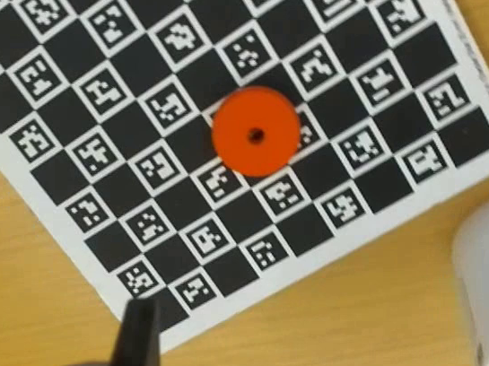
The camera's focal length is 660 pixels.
the orange disc depth estimate = 28 cm
estimated 3D distance, the orange disc near 257,130 to the checkered board near 81,18 = 9 cm
the orange disc breadth = 4 cm
